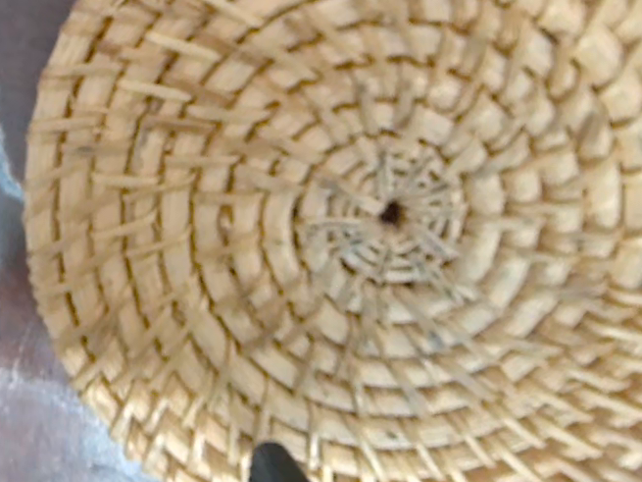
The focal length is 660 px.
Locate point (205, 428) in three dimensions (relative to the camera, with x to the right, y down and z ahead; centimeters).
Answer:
(-1.9, 2.7, 11.1)

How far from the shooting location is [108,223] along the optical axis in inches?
3.77

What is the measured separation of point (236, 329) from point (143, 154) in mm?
29

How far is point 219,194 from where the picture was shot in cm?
9.7

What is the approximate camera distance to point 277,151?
3.79 inches

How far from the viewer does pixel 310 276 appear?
0.342 ft

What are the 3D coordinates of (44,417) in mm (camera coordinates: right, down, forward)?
(-46, 29, 111)

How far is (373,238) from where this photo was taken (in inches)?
4.05

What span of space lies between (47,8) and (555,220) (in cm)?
7.6

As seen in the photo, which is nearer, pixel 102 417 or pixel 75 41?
pixel 75 41

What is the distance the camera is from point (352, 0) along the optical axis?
0.09m

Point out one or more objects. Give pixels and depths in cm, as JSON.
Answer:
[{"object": "rattan coaster", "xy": [426, 183], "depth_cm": 10.2}]

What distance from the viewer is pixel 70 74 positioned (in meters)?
0.09

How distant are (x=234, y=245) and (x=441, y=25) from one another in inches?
1.57

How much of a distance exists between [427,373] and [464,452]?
0.59 inches

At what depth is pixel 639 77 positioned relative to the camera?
3.99 inches

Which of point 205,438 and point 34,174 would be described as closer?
point 34,174

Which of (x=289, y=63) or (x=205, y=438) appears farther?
(x=205, y=438)
